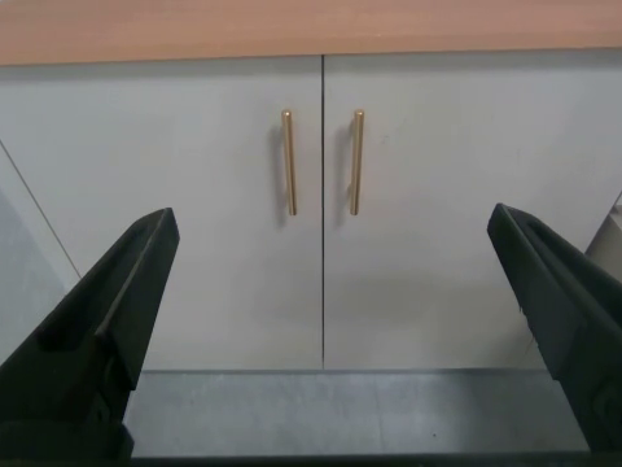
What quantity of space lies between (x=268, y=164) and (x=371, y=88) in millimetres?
141

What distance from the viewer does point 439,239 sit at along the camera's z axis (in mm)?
578

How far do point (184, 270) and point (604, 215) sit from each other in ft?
1.87

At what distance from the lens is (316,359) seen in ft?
2.65

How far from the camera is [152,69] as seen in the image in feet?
1.35

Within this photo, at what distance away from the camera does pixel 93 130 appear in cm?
45.9

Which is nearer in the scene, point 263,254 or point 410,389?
point 263,254

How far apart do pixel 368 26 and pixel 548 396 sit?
849mm

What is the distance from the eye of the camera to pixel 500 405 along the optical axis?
2.887 ft

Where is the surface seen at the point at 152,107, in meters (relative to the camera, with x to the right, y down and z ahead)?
(-0.164, -0.131, 0.439)

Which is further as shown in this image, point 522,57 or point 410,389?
point 410,389

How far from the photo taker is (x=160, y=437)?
2.800 ft

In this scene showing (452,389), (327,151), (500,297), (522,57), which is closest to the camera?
(522,57)

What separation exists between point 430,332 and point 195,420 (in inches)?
20.47

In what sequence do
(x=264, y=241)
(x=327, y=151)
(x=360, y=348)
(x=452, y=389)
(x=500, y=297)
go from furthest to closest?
1. (x=452, y=389)
2. (x=360, y=348)
3. (x=500, y=297)
4. (x=264, y=241)
5. (x=327, y=151)

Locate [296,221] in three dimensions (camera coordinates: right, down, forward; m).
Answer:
(-0.020, -0.016, 0.553)

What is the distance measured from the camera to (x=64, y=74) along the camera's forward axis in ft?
1.37

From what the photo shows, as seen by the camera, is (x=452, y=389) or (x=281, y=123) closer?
(x=281, y=123)

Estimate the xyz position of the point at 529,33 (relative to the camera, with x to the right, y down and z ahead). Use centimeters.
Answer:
(19.4, -17.8, 38.2)

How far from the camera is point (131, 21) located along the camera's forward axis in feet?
1.45

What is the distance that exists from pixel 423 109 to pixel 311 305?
36.1cm

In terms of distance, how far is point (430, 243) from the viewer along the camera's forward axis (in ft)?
1.92

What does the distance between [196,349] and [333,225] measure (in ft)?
1.27
